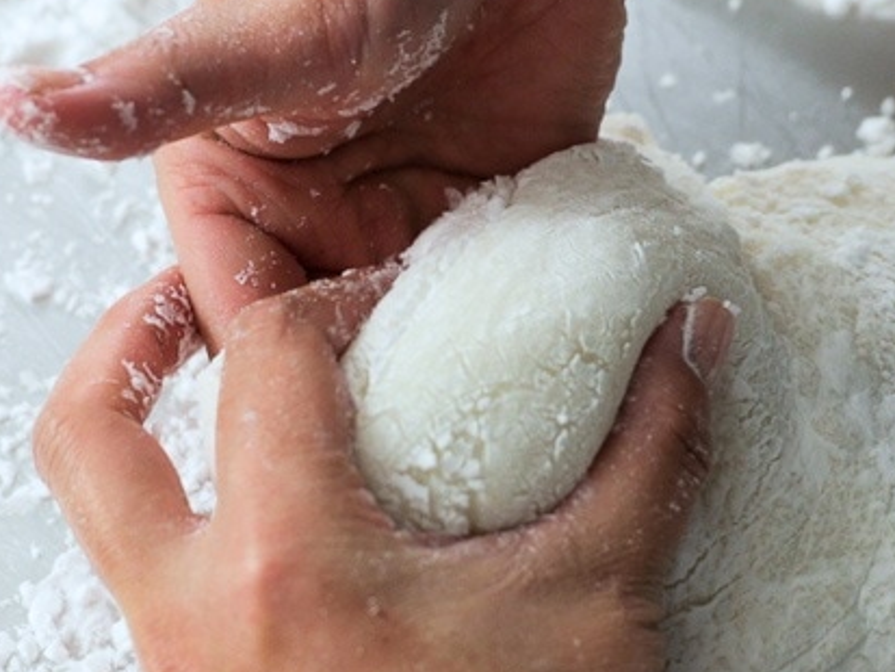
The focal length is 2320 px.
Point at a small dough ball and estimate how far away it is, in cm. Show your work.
Position in the image: (523, 334)
Edges: (380, 499), (662, 178)
Apparent span = √((662 − 380)² + (499 − 178)²) = 427 px
True span ≈ 6.0 cm
Distance = focal length × true span / apparent span = 2320 × 6.0 / 427 = 32.6 cm
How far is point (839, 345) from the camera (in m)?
0.359
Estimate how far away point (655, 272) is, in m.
0.334
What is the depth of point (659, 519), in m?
0.321
